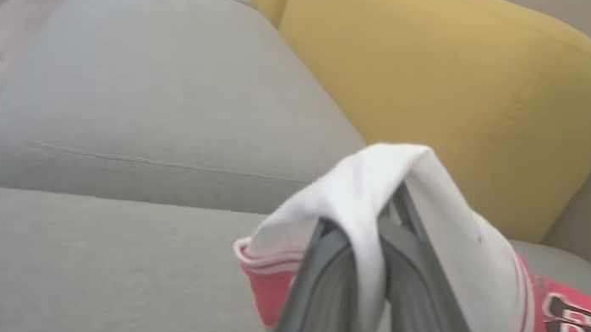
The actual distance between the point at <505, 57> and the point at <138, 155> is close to 0.516 metres.
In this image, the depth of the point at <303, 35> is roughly 1.274 metres.
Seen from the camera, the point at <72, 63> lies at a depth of 0.596 metres.
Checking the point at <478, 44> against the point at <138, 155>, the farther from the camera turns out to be the point at <478, 44>.
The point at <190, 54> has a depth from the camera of 0.752 metres.
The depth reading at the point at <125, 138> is 0.507 metres.
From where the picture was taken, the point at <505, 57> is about 0.571 metres away.
